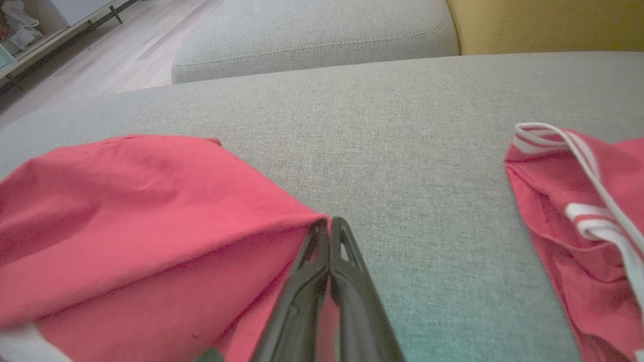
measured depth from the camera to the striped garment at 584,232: 120 mm
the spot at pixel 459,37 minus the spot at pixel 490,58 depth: 195 mm
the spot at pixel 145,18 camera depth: 2350 mm
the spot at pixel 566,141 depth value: 134 mm
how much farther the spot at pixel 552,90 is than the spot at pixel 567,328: 118 mm
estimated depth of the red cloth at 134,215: 147 mm
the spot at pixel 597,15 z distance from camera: 331 mm
